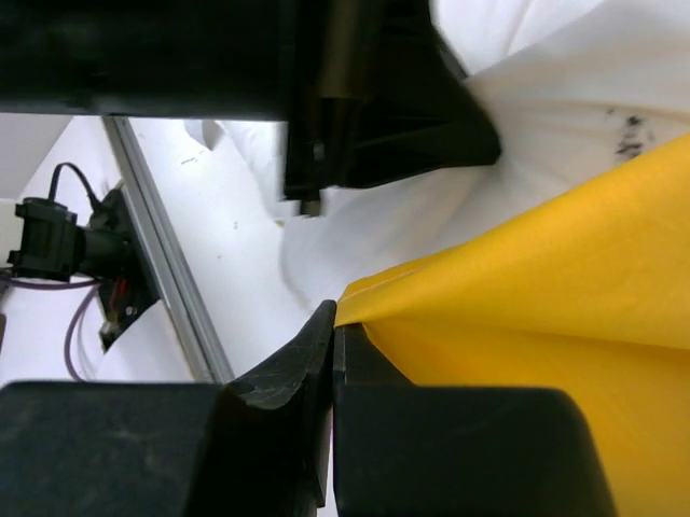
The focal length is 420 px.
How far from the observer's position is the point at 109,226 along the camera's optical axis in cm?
55.4

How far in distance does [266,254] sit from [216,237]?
0.264 ft

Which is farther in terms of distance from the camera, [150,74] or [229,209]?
[229,209]

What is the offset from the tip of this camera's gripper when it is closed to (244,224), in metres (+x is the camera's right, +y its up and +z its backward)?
(-0.112, 0.052, -0.304)

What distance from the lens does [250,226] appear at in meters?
0.448

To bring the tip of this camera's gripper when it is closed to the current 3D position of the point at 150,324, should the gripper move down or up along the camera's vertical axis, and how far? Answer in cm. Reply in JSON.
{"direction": "down", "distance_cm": 6.1}

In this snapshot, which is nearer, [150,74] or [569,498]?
[569,498]

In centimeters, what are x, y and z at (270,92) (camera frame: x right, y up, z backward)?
(-2.5, 4.8, -12.4)

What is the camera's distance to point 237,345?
43.4 centimetres

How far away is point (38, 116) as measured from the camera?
2.117ft

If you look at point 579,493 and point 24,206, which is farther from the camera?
point 24,206

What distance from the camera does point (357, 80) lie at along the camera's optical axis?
12.2 centimetres

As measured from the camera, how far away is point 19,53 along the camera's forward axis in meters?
0.107

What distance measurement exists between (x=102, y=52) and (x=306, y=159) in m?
0.064

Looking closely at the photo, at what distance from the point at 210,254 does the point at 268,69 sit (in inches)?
15.11

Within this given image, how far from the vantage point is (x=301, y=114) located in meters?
0.128

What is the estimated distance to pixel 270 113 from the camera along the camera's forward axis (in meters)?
0.132

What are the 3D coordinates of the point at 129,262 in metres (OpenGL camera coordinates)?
(-0.280, -0.009, -0.523)

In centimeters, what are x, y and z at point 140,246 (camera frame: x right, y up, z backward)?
(-26.3, 1.1, -51.7)

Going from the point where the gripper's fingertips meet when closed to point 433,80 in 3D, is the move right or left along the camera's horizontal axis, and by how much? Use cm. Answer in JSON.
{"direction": "right", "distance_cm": 3.4}

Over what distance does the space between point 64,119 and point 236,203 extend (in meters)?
0.423

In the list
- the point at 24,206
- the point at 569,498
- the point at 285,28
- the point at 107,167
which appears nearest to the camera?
the point at 569,498

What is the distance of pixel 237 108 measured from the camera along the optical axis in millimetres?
130

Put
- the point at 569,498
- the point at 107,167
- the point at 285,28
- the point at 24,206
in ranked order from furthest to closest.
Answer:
the point at 107,167
the point at 24,206
the point at 285,28
the point at 569,498

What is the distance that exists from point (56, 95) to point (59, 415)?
120 mm

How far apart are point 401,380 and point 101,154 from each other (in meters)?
0.670

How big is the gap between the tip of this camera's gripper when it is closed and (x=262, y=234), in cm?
30.4
